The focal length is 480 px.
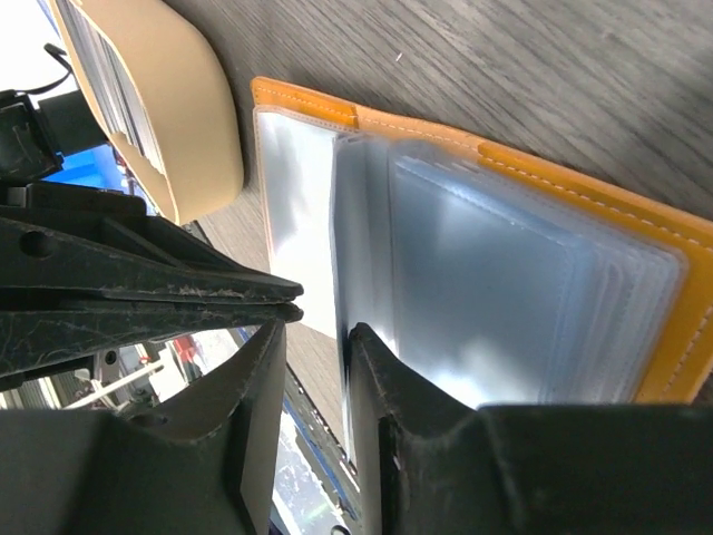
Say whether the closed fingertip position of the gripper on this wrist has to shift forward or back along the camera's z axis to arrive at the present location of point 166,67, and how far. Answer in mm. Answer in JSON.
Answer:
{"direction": "forward", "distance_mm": 52}

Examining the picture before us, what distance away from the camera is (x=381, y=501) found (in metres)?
0.074

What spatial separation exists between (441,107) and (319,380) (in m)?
0.223

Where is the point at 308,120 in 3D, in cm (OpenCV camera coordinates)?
(-1.6, -4.9, 16.1)

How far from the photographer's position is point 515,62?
3.99 inches

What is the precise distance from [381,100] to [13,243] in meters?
0.111

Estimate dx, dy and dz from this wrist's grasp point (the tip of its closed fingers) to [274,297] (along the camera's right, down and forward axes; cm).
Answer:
(-1.4, -1.0, 0.9)

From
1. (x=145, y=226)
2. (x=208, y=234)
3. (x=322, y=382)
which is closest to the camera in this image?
(x=145, y=226)

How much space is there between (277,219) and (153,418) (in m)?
0.125

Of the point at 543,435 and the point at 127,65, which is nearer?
the point at 543,435

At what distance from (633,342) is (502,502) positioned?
7.5 centimetres

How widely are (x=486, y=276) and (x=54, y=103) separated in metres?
0.530

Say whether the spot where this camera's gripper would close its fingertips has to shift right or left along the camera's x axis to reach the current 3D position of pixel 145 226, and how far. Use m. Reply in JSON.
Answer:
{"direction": "left", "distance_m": 0.071}

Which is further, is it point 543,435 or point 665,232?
point 665,232

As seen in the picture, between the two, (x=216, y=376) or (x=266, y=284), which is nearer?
(x=216, y=376)

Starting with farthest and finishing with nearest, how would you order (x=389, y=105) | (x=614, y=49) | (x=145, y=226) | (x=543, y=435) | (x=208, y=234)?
1. (x=208, y=234)
2. (x=145, y=226)
3. (x=389, y=105)
4. (x=614, y=49)
5. (x=543, y=435)

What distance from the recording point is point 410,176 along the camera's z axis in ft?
0.413

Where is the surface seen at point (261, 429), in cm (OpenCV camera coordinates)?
(-1.9, 3.3, 9.6)

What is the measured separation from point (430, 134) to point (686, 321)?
0.071 meters

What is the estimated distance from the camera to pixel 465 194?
4.43 inches

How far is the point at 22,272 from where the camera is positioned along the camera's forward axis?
0.420ft

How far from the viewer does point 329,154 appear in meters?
0.155

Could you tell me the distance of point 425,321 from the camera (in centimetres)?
14.5

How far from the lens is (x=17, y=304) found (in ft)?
0.432

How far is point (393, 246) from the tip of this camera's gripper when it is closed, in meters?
0.036

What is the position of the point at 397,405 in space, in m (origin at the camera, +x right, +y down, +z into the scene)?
(0.007, 0.023, 0.082)

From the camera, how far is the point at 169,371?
110.7cm
